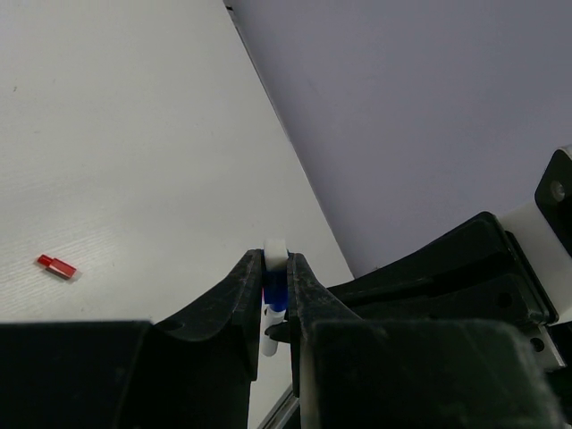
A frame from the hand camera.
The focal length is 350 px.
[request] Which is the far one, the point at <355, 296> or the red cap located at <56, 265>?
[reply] the red cap located at <56, 265>
